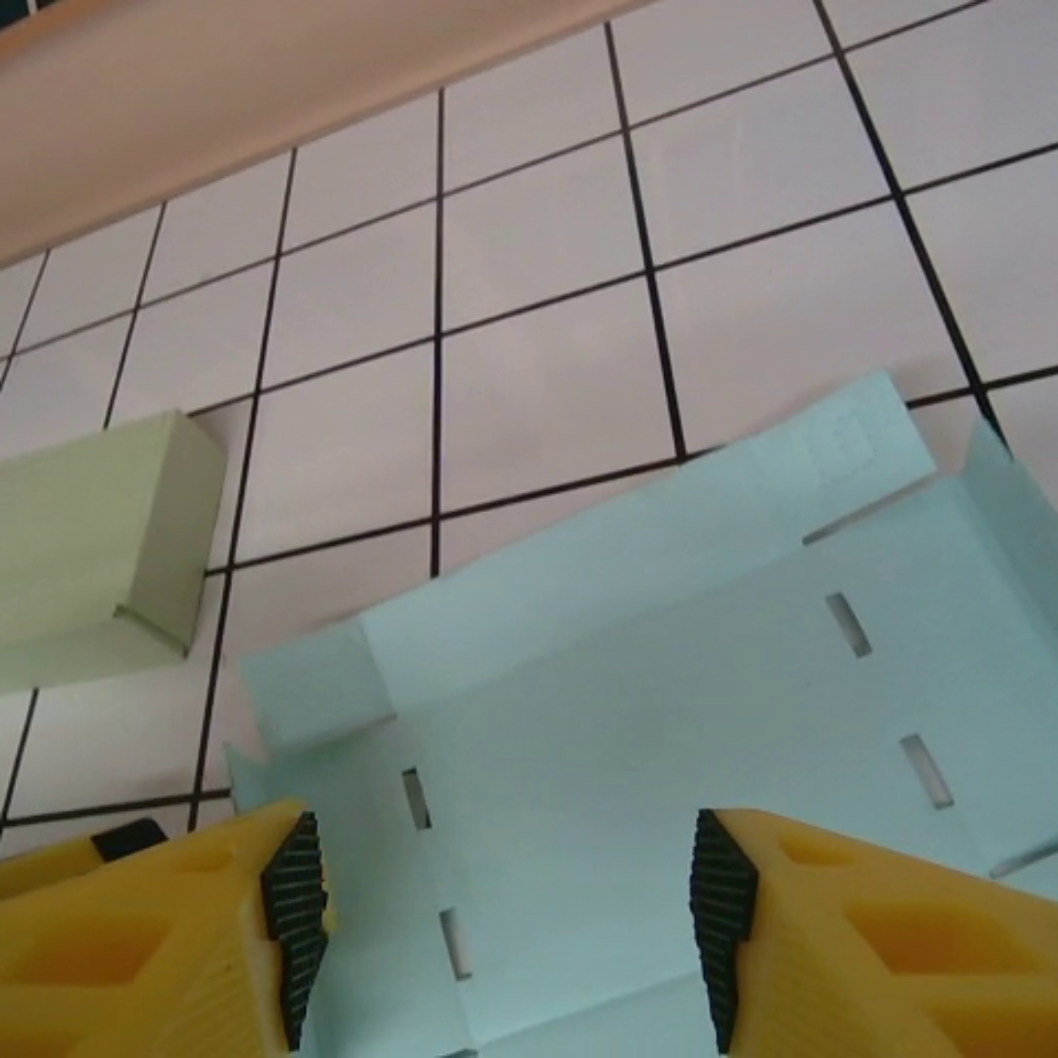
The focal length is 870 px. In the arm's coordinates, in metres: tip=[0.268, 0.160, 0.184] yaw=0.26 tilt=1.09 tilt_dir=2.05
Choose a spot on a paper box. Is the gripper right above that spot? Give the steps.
Paper box: at (836, 638)
Where the gripper would land: (762, 1002)
Gap right in the image ≈ 0.040 m
Gap up in the image ≈ 0.098 m
Image right, in the arm's axes = (cos(yaw), sin(yaw)) = (cos(0.26), sin(0.26)) = (0.966, 0.257)
Image up, in the arm's axes = (-sin(yaw), cos(yaw)) = (-0.257, 0.966)
Move = gap right × image right + gap up × image up = 0.040 × (0.966, 0.257) + 0.098 × (-0.257, 0.966) = (0.013, 0.105) m
New position = tip + move = (0.268, 0.160) + (0.013, 0.105) = (0.281, 0.265) m
Length of the move = √(0.013² + 0.105²) = 0.106 m
Lined up (within 0.02 m)? 0.106 ≥ 0.02, so no
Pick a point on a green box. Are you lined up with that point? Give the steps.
Green box: at (54, 563)
Where the gripper would land: (762, 1002)
Gap right in the image ≈ -0.255 m
Gap up in the image ≈ 0.172 m
Image right, in the arm's axes = (cos(yaw), sin(yaw)) = (cos(0.26), sin(0.26)) = (0.966, 0.257)
Image up, in the arm's axes = (-sin(yaw), cos(yaw)) = (-0.257, 0.966)
Move = gap right × image right + gap up × image up = -0.255 × (0.966, 0.257) + 0.172 × (-0.257, 0.966) = (-0.291, 0.101) m
New position = tip + move = (0.268, 0.160) + (-0.291, 0.101) = (-0.023, 0.261) m
Length of the move = √((-0.291)² + 0.101²) = 0.308 m
Lined up (within 0.02 m)? 0.308 ≥ 0.02, so no
